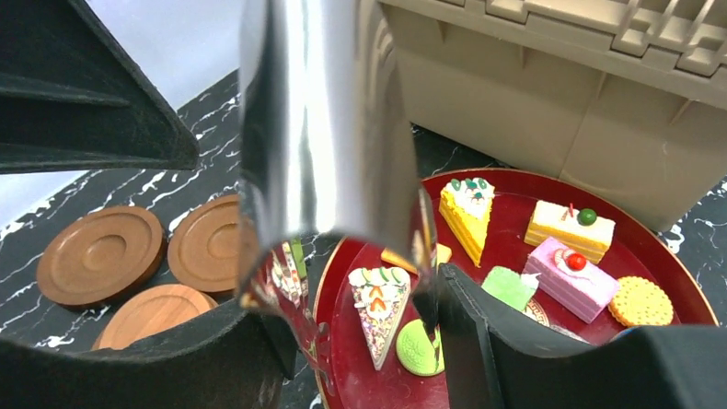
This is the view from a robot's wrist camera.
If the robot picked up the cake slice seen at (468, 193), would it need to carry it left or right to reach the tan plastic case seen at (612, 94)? right
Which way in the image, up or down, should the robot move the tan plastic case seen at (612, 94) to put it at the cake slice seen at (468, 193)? down
